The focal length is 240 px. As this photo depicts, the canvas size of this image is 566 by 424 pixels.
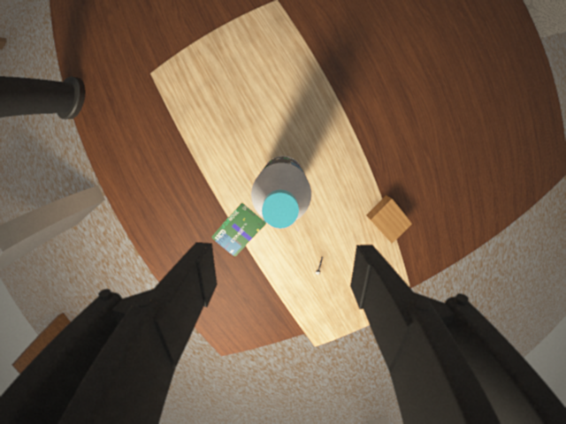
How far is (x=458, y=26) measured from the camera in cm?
26.8

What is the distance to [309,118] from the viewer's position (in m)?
0.340

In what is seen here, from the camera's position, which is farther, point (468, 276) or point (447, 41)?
point (468, 276)

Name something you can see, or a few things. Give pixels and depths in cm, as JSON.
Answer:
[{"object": "bottle", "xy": [281, 201], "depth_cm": 18.9}, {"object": "bolt", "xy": [318, 269], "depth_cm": 40.9}, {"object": "block", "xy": [389, 219], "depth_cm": 36.0}, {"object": "card", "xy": [239, 230], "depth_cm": 39.4}]

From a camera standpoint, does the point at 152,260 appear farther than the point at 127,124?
Yes

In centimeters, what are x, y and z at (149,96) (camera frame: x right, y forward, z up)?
(-22.4, 32.7, 19.4)

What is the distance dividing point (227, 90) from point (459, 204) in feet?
1.520

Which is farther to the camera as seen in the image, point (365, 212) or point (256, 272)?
point (256, 272)

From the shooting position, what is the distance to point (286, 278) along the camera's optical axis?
16.65 inches

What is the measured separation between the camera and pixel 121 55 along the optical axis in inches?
11.75

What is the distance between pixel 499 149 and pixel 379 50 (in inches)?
12.68

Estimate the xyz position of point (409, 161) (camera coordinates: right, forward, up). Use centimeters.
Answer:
(21.3, 35.6, 8.5)

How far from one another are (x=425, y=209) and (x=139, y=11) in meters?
0.648

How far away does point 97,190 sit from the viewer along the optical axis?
122.3cm

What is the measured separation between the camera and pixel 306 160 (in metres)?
0.359

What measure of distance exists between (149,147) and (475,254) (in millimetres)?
1998

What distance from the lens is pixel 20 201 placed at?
128.1 centimetres

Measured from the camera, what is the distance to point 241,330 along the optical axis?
0.467 meters
